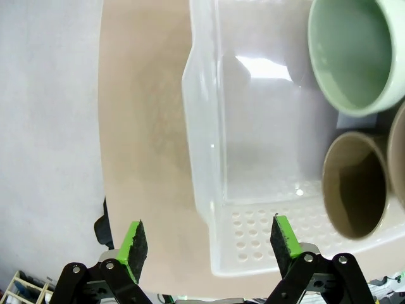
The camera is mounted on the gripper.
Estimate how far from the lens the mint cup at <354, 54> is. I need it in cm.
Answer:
About 15.0cm.
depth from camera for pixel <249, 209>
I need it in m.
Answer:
About 0.218m.
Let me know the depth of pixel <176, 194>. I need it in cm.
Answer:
About 21.4cm.
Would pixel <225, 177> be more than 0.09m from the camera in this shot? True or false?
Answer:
True.
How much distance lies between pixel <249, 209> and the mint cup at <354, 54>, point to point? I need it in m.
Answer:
About 0.175m.
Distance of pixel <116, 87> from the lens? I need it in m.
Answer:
About 0.168m.
